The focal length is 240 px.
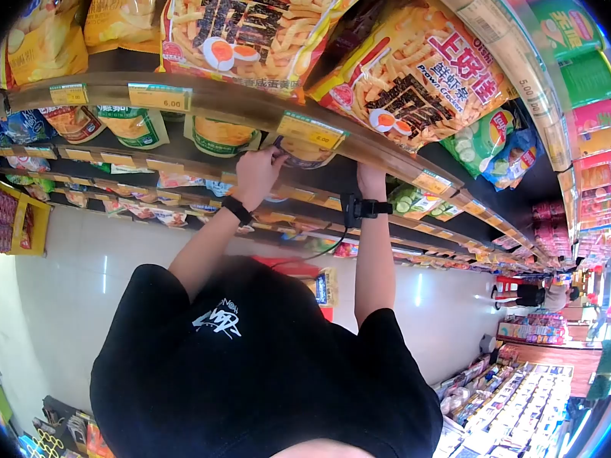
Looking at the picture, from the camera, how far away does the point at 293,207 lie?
901 mm

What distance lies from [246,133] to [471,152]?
1.376 feet

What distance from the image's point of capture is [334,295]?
3.259 ft

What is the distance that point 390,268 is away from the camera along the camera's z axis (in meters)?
0.421

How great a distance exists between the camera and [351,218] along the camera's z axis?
0.468 meters

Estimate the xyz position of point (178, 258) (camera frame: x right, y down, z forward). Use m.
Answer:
(-0.217, 0.050, 0.357)

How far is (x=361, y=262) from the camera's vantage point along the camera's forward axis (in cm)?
43.5

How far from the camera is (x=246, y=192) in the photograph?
1.266 ft

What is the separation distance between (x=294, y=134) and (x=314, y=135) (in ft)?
0.085

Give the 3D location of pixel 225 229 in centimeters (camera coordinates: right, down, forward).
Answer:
(-13.5, 0.0, 38.3)

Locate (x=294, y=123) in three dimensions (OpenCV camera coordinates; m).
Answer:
(-0.013, -0.130, 0.270)

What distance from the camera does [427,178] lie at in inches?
14.09

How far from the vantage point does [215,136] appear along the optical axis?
37.9 cm

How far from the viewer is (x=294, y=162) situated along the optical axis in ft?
1.547
